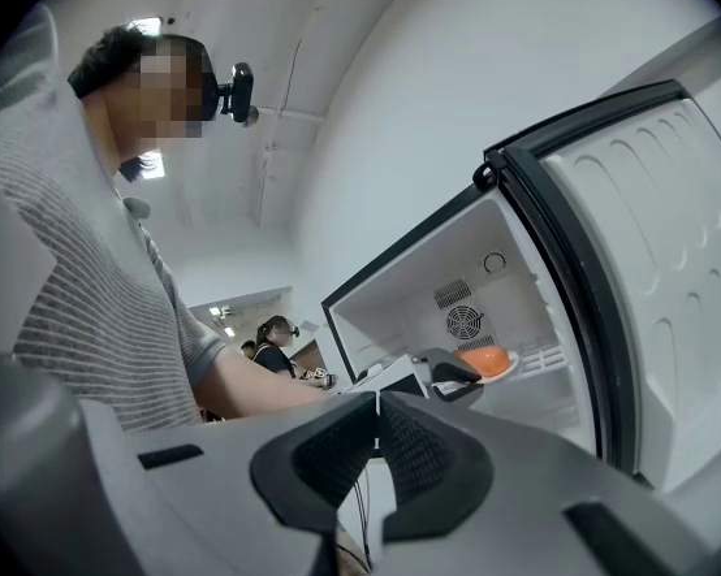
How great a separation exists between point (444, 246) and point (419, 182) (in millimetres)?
945

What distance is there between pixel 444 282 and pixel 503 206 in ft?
0.923

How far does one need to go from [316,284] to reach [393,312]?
2061 millimetres

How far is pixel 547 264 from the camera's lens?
161 mm

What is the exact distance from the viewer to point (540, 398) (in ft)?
0.961

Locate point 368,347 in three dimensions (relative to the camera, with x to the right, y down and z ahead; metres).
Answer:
(0.019, 0.141, 0.449)

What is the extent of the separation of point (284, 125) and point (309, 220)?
3.559 ft

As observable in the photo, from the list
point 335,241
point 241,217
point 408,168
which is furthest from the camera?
point 241,217

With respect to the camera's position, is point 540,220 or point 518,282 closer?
point 540,220

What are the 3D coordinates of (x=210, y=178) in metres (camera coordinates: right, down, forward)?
(-1.828, -1.334, 1.926)

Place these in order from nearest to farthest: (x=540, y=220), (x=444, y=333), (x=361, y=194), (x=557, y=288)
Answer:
(x=540, y=220) → (x=557, y=288) → (x=444, y=333) → (x=361, y=194)

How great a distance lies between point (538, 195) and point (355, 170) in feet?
5.245

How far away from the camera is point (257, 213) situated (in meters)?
2.652

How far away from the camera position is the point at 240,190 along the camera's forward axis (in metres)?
2.317

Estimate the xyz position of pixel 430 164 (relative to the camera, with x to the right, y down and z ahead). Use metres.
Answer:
(0.376, -0.693, 0.959)

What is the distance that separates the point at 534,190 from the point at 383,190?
1300 millimetres

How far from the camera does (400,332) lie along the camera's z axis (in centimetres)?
53.8

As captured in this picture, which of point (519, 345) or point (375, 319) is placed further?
point (375, 319)

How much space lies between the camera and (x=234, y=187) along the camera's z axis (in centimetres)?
224.2

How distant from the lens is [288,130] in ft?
5.398

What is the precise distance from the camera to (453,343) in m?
0.447

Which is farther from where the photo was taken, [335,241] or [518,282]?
[335,241]

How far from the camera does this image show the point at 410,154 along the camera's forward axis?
1.036 m
